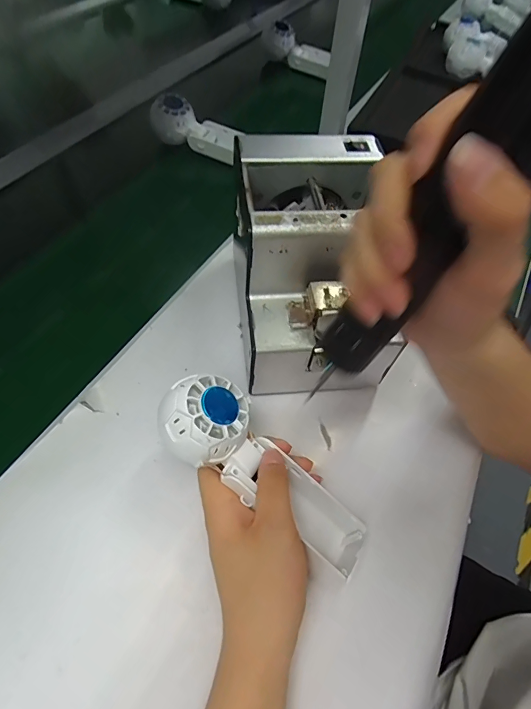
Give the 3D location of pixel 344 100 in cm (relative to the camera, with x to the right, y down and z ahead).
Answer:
(11.5, -36.8, 58.6)

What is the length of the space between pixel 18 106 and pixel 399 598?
174.0 centimetres

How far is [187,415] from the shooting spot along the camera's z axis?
25.6 cm

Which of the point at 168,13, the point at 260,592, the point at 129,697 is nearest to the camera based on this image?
the point at 260,592

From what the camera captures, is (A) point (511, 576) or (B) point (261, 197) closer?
(B) point (261, 197)

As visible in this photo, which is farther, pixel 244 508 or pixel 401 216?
pixel 244 508

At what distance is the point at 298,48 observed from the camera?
813 mm

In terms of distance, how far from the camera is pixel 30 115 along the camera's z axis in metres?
1.401

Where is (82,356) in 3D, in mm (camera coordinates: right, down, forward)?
(-211, 2, 465)

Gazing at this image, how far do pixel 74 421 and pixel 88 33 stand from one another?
1.393 m

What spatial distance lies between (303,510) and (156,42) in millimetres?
1449

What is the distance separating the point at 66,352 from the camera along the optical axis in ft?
1.504

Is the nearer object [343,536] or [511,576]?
[343,536]

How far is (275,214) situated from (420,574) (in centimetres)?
30.1

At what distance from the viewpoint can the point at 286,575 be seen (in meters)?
0.230

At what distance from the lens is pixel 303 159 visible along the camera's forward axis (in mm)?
331

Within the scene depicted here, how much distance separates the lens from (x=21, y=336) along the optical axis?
44.2 cm

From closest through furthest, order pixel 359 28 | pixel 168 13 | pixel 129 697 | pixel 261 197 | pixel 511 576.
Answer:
pixel 129 697 → pixel 261 197 → pixel 359 28 → pixel 511 576 → pixel 168 13

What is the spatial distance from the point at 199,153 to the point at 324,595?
1.908ft

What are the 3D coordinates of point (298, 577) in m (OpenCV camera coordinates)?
(0.019, 0.129, 0.233)

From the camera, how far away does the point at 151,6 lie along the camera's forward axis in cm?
112.9

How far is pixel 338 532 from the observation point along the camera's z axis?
0.996 ft
